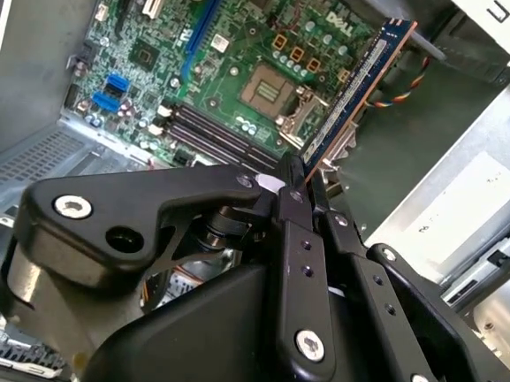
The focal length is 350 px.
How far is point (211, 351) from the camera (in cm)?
6.1
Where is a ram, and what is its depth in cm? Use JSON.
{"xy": [358, 87], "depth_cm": 13.8}
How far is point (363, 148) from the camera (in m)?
0.314
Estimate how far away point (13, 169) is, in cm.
26.8
